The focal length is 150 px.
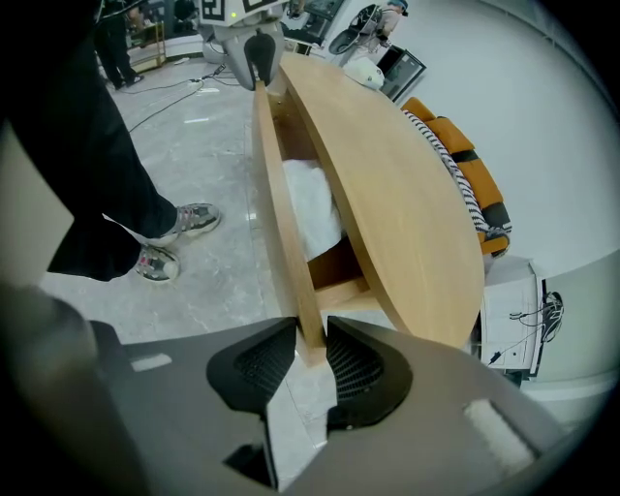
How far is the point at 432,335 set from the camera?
0.357ft

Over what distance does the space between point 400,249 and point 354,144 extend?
0.413 ft

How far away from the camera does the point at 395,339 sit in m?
0.066

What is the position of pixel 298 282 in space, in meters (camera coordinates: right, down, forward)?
(-0.010, 0.028, 0.111)

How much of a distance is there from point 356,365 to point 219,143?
878mm

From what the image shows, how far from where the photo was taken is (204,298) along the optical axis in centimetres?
38.7

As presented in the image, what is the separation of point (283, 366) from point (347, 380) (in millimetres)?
47

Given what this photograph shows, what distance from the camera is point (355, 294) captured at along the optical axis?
13.0 cm

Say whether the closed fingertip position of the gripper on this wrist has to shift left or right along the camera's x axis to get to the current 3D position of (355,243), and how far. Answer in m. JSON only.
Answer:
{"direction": "right", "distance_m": 0.042}

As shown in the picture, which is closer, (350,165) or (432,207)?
(350,165)

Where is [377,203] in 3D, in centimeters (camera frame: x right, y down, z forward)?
(6.0, -3.9, 12.4)

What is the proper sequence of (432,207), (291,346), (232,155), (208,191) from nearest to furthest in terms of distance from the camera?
(291,346), (432,207), (208,191), (232,155)

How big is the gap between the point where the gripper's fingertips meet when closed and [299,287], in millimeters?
22

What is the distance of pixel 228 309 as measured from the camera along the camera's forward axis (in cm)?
40.5

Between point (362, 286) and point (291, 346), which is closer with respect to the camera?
point (291, 346)

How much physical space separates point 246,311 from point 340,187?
1.514 feet

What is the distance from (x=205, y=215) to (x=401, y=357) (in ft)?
1.818

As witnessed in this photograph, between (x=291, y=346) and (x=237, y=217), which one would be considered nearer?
(x=291, y=346)

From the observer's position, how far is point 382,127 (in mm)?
203

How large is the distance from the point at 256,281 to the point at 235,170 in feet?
1.552

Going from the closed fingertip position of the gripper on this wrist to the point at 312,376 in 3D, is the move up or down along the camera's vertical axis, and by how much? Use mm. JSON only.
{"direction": "down", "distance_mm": 413}

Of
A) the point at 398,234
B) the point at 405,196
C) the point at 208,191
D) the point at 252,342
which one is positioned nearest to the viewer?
the point at 252,342

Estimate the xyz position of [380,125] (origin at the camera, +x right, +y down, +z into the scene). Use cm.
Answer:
(12.3, -21.7, 20.4)

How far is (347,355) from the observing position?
77 mm

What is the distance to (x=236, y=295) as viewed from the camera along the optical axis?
16.80 inches

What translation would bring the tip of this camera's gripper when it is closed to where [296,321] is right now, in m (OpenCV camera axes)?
(-0.004, 0.005, 0.000)

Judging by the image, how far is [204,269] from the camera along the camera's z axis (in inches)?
16.20
